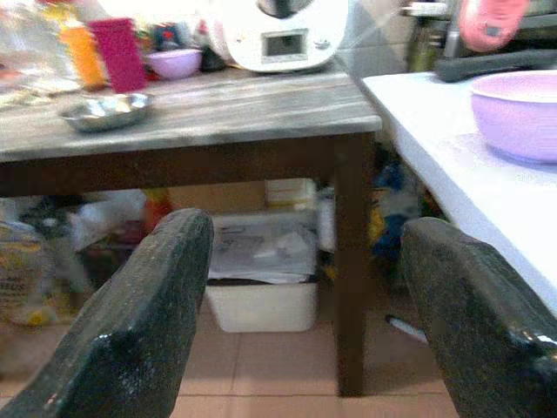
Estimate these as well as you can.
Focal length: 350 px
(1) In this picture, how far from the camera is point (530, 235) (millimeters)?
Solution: 230mm
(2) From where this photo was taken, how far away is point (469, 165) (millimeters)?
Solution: 331mm
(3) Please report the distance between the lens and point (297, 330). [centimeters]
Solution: 105cm
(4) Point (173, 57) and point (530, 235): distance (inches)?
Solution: 35in
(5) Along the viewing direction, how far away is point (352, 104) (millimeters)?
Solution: 552mm
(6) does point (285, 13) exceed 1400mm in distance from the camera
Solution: No
